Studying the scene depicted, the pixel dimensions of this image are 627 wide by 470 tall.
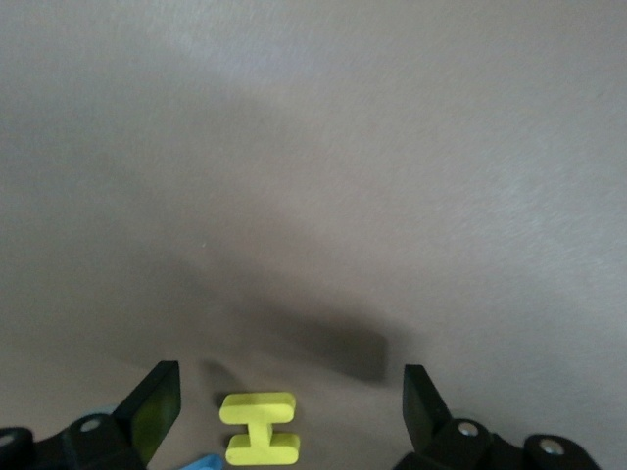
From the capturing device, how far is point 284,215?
15.0 cm

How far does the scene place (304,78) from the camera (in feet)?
0.46

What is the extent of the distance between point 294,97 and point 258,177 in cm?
3.3

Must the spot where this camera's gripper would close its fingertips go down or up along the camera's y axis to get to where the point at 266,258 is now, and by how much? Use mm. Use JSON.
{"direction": "up", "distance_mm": 54}

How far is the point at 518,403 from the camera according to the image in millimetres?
159

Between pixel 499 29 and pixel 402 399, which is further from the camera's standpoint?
pixel 402 399

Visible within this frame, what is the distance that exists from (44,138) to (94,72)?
34 mm

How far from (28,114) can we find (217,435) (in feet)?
0.51

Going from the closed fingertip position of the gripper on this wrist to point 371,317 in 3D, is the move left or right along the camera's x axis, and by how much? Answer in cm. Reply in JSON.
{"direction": "right", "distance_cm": 3.3}

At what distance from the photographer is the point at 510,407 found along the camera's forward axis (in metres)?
0.16

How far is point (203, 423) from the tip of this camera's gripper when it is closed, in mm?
46

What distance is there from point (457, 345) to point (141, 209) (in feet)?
0.46

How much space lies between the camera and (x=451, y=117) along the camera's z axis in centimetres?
13.9

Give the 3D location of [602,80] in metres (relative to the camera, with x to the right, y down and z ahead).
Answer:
(0.101, -0.056, 0.133)

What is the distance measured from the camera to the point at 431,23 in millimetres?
133

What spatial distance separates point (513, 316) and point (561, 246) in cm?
3.3

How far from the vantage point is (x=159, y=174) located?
0.492 ft

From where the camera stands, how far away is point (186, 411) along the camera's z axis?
16.9cm

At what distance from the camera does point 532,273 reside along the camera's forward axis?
149mm

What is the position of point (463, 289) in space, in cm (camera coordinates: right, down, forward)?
(5.9, 2.0, 15.2)

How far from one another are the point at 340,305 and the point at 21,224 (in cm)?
13.8

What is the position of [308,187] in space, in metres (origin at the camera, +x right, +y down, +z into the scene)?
(-0.003, -0.020, 0.147)

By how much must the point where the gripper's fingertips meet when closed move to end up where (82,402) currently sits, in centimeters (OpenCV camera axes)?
(-9.6, 1.3, 0.8)

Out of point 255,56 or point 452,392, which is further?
point 452,392
